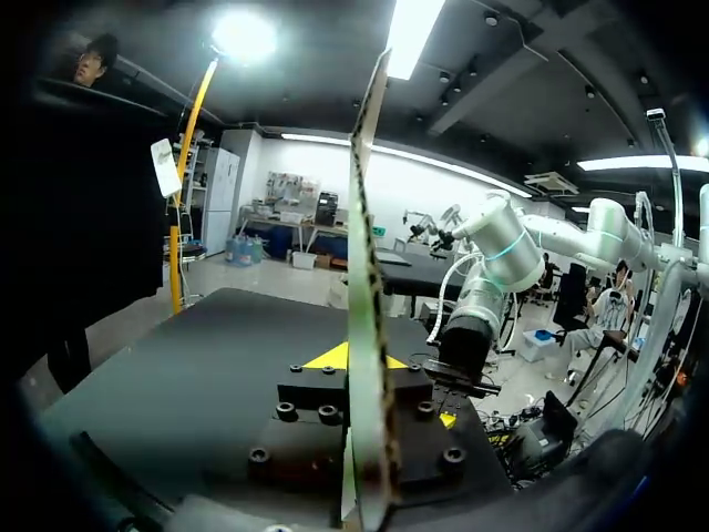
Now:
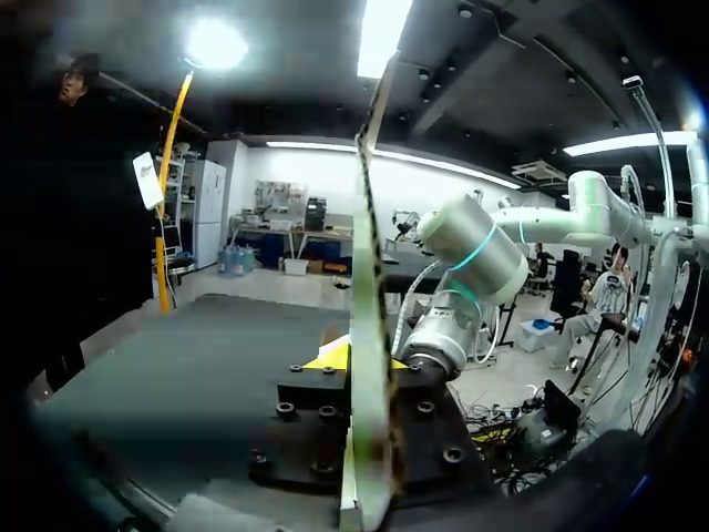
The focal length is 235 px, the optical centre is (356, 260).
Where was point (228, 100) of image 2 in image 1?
[246, 89]
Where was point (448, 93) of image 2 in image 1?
[467, 98]
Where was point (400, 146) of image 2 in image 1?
[416, 147]
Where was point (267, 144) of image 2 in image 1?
[282, 136]
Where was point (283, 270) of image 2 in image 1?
[290, 263]
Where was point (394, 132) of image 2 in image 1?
[411, 132]
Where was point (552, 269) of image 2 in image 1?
[556, 280]
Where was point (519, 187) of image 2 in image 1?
[530, 196]
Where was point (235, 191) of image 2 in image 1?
[247, 180]
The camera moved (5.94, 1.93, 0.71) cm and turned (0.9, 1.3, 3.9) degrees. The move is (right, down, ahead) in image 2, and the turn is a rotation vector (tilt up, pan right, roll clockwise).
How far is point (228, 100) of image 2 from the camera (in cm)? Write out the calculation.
In image 1: (246, 89)
Lens distortion: too large to triangulate
Depth ≈ 313.6 cm
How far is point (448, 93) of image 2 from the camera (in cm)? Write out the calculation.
In image 1: (467, 98)
Lens distortion: too large to triangulate
Depth ≈ 240.1 cm
